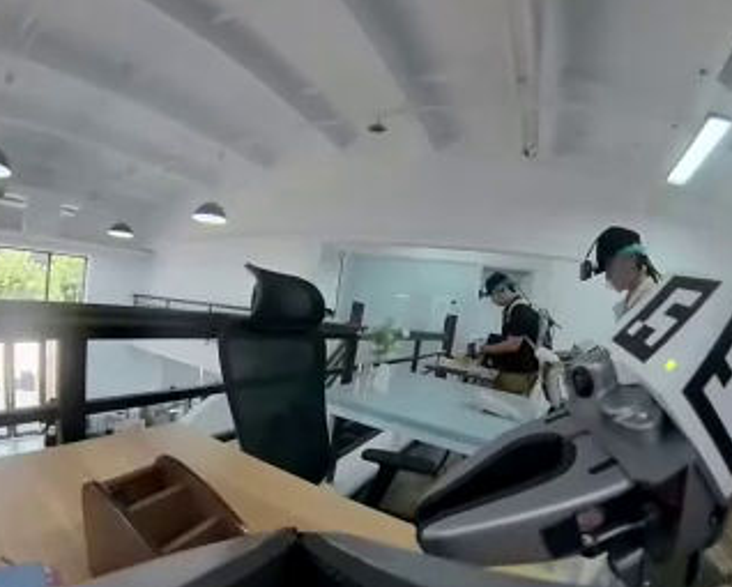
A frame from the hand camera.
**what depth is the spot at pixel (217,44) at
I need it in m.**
about 3.00m

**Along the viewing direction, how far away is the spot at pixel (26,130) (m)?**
about 3.40m

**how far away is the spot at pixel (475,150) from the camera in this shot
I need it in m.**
about 4.72m

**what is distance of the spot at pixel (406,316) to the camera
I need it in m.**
about 5.46m

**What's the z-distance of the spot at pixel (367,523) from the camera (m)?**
about 0.47m

